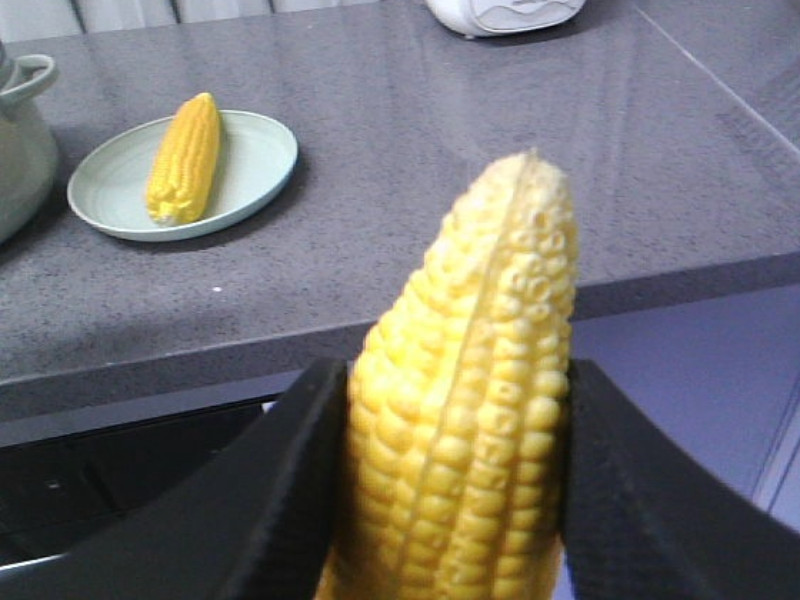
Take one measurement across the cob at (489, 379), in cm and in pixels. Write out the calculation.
Physical size ≈ 3.2 cm
Edge pixels: (353, 371), (567, 384)
Size in pixels = sqrt((567 - 353)^2 + (384 - 371)^2) = 214 px
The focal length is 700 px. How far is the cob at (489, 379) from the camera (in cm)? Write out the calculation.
Distance = focal length * physical size / size in pixels = 700 * 3.2 / 214 = 10.5 cm
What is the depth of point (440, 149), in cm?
70.2
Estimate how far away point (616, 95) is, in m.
0.772
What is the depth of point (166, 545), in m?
0.065
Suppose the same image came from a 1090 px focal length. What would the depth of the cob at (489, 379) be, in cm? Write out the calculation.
Distance = focal length * physical size / size in pixels = 1090 * 3.2 / 214 = 16.3 cm
